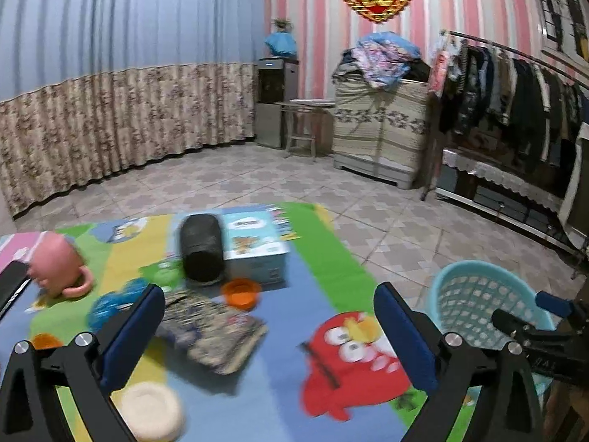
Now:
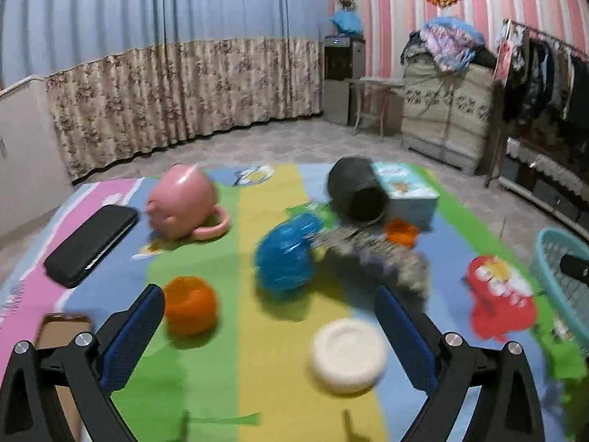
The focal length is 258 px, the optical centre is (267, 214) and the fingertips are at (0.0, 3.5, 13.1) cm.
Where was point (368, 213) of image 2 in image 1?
[203, 275]
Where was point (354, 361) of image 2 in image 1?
[150, 420]
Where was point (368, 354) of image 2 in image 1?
[162, 416]
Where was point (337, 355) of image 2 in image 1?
[138, 412]
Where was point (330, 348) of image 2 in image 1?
[133, 405]
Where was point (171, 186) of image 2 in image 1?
[44, 254]
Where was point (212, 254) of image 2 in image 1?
[70, 313]
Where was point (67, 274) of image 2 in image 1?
out of view
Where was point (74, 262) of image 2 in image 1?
out of view
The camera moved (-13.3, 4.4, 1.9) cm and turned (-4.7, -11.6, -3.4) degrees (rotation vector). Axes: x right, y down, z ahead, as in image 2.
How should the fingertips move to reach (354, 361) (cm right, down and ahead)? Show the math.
In image 1: (150, 420)
Lens distortion: too large to triangulate
Depth by eye: about 14.8 cm
Right of the camera: about 6.0 cm
Down from the camera: about 10.1 cm
Offset = (right, down, depth) - fingertips = (6.0, 10.1, 14.8) - (0.0, 3.5, 13.1) = (6.0, 6.6, 1.7) cm
Is that point where the fingertips would close? no
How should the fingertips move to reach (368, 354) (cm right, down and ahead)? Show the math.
In image 1: (162, 416)
Lens distortion: too large to triangulate
Depth by eye: about 15.1 cm
Right of the camera: about 7.1 cm
Down from the camera: about 9.8 cm
Offset = (right, down, depth) - fingertips = (7.1, 9.8, 15.1) - (0.0, 3.5, 13.1) = (7.1, 6.3, 2.0) cm
Is that point where the fingertips would close? no
